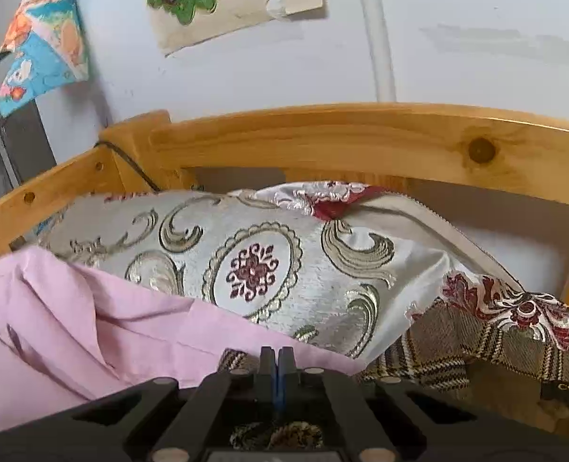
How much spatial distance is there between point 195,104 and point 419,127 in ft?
1.062

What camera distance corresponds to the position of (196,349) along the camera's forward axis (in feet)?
0.721

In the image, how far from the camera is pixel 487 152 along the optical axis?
0.211 m

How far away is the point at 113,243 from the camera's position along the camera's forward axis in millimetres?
273

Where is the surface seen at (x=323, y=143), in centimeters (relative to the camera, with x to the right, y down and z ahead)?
(3.3, -7.5, 29.3)

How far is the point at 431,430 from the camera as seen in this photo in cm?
5.8

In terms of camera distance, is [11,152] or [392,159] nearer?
[392,159]

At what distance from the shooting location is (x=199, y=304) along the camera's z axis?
238mm

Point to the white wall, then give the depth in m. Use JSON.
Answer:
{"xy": [508, 13], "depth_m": 0.200}

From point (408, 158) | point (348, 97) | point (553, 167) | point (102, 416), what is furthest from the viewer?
point (348, 97)

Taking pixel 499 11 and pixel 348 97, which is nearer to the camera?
pixel 499 11

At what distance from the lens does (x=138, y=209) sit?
0.303 metres

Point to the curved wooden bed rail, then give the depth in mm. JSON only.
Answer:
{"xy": [366, 141], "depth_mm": 268}

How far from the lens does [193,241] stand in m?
0.268

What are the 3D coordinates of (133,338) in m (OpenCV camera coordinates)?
(-0.102, 0.070, 0.213)

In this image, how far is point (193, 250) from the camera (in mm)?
263

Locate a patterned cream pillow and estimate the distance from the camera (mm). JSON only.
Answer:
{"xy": [262, 269], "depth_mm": 250}

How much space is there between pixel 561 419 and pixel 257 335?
0.685 feet

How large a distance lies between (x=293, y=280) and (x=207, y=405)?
0.175m

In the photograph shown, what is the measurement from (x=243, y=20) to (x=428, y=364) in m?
0.381
